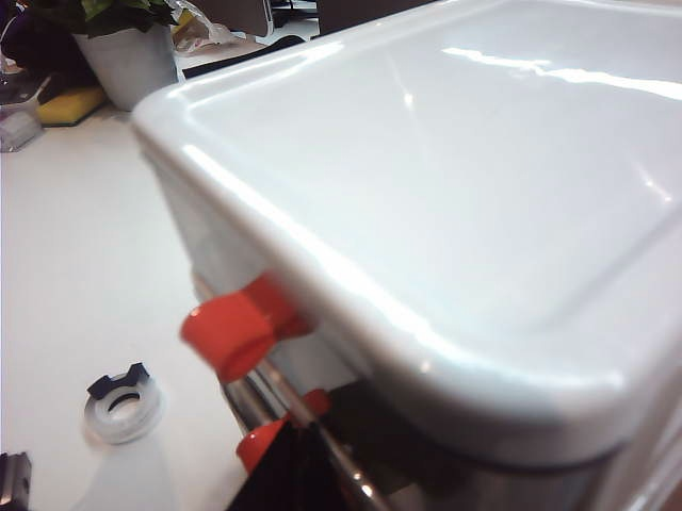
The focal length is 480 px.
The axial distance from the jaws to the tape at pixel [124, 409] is 17.6 centimeters.
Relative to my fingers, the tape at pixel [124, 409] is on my left.
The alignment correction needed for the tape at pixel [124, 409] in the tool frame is 15.6 centimeters left and 19.8 centimeters down.
